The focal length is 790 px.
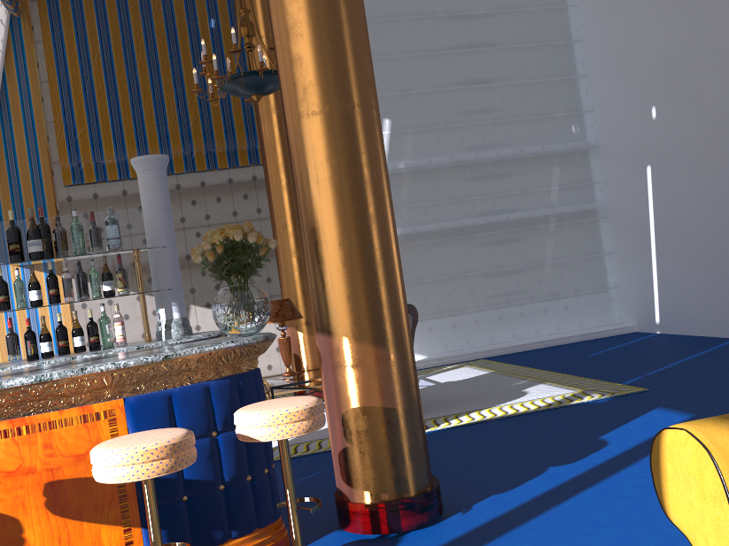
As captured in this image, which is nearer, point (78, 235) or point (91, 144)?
point (78, 235)

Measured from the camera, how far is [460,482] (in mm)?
4623

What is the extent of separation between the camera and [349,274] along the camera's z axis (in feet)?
12.7

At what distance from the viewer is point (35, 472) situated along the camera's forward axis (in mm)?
3219

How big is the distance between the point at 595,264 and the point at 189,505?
8561 mm

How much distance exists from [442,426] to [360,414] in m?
2.49

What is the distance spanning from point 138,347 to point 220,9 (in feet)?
21.9

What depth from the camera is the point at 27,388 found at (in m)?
3.17

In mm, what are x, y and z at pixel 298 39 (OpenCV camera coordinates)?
(-331, -1161, 3887)

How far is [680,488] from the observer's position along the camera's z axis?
183cm

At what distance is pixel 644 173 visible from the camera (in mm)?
10110

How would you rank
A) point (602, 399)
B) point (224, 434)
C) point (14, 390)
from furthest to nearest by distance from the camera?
point (602, 399)
point (224, 434)
point (14, 390)

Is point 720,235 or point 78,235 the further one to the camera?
point 720,235

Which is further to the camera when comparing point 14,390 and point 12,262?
point 12,262

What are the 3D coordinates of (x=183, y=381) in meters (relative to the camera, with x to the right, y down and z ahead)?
(-0.82, 0.49, 3.53)

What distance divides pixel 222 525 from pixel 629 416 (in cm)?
336

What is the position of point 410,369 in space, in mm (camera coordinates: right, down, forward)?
(232, 487, 3976)

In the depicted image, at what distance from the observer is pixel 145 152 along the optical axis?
963cm

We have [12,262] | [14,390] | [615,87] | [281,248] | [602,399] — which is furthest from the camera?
[615,87]

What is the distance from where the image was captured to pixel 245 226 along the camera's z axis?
3768 mm

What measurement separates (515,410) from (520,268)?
448 cm

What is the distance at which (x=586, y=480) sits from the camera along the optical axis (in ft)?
14.2

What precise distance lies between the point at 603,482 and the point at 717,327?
567cm
